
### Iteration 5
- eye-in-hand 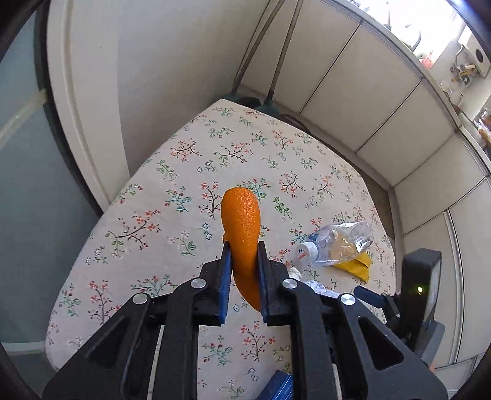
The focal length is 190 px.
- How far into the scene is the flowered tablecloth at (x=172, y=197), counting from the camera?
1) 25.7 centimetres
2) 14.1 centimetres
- 1
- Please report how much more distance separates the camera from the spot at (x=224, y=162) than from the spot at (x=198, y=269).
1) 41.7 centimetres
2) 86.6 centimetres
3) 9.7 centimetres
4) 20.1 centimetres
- 3
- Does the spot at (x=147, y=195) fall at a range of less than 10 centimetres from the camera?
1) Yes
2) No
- 2

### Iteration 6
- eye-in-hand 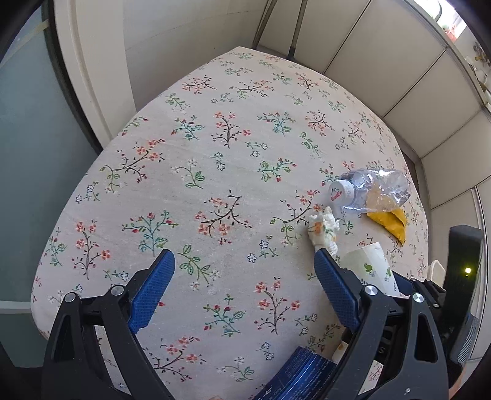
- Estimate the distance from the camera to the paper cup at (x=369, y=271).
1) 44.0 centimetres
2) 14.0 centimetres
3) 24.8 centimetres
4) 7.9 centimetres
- 2
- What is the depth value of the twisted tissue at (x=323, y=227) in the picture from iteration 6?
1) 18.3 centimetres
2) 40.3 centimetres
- 1
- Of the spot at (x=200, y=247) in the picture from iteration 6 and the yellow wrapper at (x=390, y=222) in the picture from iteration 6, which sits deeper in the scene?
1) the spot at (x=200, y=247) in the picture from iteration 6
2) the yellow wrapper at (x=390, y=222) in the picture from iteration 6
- 2

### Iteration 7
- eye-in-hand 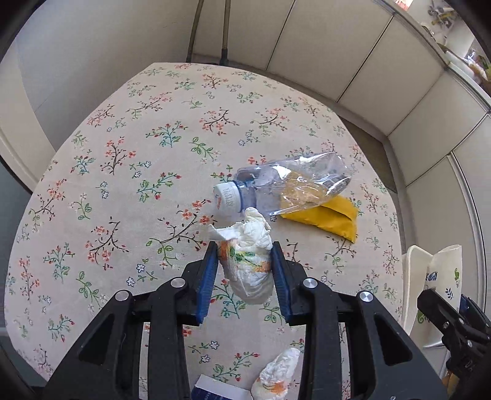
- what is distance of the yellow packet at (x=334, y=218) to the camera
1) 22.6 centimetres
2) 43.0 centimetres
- 1
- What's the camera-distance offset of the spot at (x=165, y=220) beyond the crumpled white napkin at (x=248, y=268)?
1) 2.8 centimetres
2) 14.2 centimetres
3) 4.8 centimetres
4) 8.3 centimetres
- 4
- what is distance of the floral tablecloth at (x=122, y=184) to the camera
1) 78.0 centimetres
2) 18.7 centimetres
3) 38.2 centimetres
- 2
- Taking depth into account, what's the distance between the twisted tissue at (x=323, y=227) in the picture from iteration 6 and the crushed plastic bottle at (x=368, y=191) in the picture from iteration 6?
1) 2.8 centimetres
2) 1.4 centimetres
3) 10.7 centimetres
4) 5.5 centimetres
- 3

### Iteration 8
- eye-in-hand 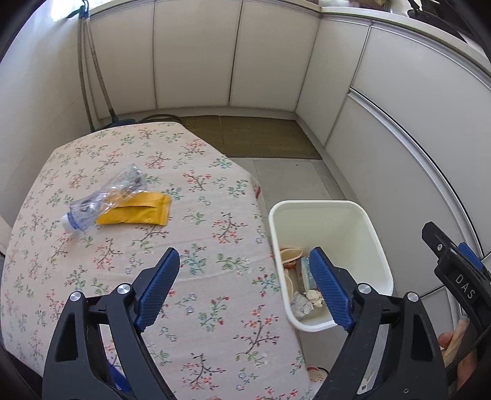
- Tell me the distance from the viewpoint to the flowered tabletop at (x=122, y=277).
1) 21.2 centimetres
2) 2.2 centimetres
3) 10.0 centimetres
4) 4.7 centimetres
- 1
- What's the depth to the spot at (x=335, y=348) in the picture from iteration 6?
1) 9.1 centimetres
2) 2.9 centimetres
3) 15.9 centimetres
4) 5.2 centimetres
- 3
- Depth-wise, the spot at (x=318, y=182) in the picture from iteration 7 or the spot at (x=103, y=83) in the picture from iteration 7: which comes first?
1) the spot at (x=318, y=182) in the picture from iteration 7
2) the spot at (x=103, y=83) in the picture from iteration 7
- 1

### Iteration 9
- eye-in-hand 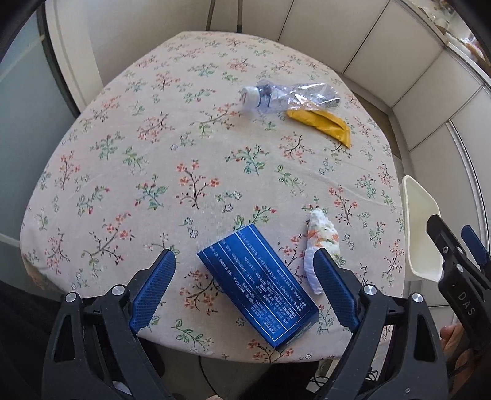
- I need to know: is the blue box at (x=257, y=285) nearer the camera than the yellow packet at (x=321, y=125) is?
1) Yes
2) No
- 1
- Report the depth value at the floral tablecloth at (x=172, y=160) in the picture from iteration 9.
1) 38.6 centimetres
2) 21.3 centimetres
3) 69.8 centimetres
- 2
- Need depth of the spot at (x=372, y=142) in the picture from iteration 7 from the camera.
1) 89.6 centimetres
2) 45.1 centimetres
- 1
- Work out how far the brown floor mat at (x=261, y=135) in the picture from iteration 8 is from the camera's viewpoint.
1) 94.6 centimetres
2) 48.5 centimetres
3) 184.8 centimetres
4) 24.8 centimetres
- 1
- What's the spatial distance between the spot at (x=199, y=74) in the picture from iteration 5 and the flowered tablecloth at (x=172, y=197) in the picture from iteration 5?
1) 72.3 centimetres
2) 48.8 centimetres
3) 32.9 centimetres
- 2
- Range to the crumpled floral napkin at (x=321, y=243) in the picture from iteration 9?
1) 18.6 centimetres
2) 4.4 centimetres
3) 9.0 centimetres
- 1
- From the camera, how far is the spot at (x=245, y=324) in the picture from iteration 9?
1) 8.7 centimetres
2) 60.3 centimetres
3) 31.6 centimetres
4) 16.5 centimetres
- 4
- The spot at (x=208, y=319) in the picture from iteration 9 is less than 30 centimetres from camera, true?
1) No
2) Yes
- 2
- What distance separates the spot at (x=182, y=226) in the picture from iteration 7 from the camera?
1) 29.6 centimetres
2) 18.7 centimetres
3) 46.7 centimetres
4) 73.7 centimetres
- 2
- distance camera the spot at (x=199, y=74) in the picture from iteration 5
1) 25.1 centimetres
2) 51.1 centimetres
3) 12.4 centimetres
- 2
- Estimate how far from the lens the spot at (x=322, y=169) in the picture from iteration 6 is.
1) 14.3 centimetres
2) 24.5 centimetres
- 2
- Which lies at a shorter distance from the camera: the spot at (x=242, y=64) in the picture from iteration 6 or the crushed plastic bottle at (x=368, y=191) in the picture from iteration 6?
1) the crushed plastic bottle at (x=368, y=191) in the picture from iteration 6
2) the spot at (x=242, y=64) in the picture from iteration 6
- 1
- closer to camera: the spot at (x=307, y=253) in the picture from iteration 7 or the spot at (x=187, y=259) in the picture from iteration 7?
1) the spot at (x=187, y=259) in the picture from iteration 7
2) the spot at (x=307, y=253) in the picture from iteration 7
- 1
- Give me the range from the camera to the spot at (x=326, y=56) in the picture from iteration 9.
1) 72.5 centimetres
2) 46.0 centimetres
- 1
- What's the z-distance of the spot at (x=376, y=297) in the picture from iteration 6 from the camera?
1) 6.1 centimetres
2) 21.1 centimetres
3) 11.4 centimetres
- 1
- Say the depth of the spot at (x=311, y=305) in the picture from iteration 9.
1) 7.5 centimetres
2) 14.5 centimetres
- 2
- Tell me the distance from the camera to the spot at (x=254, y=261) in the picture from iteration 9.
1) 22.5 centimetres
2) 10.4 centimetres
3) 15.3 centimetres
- 3
